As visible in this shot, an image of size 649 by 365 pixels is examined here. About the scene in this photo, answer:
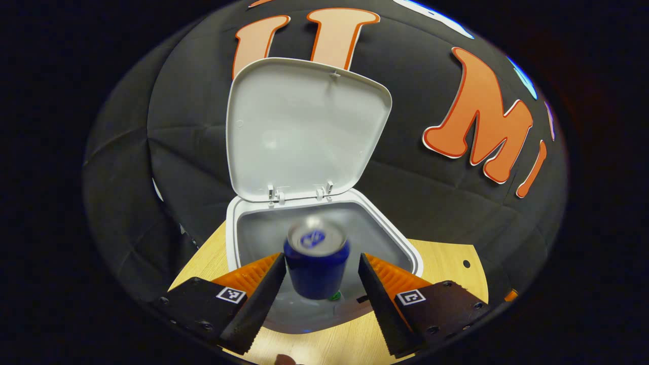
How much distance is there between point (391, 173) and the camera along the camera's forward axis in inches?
12.05

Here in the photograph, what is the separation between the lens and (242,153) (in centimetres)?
16.1

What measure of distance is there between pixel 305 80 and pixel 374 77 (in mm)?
141

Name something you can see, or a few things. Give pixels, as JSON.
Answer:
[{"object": "blue pop can", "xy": [317, 266]}, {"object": "white desktop bin", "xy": [232, 238]}]

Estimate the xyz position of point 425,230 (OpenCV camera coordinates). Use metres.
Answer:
(0.316, 0.160, 0.420)

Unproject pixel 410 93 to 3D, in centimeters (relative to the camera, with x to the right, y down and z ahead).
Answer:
(14.1, -17.1, 19.6)

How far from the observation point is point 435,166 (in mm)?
268

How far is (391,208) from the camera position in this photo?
0.376 m

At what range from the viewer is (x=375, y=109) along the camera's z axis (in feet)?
0.594

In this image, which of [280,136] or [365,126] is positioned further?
[365,126]

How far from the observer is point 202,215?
57.2 cm

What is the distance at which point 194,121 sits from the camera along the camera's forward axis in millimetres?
303

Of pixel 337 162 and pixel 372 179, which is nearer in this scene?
pixel 337 162

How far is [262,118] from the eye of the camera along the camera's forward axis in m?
0.145

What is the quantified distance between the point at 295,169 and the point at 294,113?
8.0cm

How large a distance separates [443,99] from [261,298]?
0.364 m

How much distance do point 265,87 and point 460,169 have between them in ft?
1.239

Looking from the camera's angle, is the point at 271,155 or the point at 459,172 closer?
the point at 271,155
